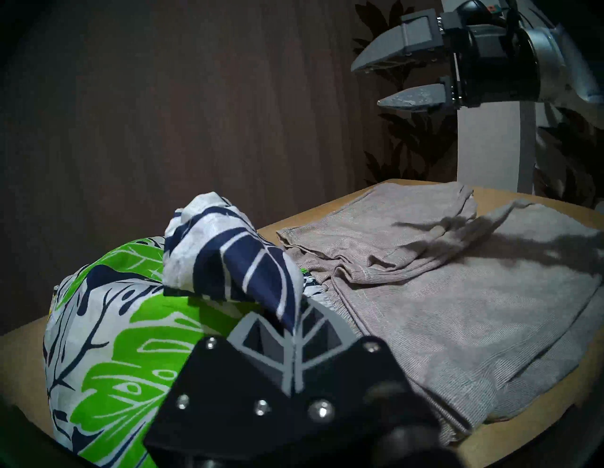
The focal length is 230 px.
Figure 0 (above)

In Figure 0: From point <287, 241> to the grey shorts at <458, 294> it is 0.246 metres.
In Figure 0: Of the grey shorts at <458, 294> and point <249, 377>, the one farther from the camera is the grey shorts at <458, 294>.
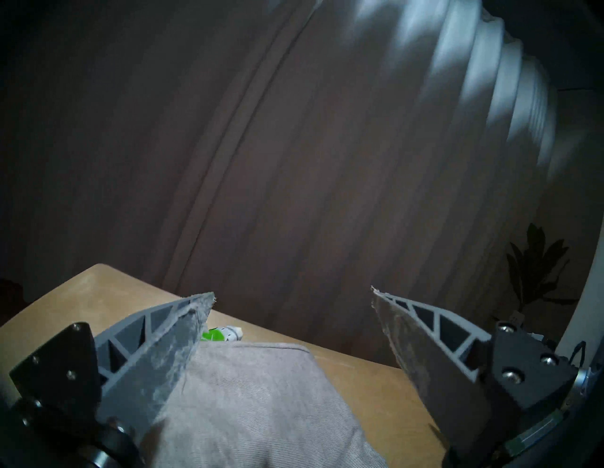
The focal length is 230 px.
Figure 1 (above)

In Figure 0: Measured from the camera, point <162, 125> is 0.776 metres away.
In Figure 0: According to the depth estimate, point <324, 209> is 0.566 metres from the camera.
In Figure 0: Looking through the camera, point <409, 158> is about 1.185 metres away.
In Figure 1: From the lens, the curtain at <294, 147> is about 0.950 metres away.
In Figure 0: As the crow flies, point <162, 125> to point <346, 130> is 0.917 metres.
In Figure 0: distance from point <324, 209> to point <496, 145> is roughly 0.598 metres
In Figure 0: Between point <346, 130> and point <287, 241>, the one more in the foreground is point <287, 241>.
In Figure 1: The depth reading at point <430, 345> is 0.069 metres.
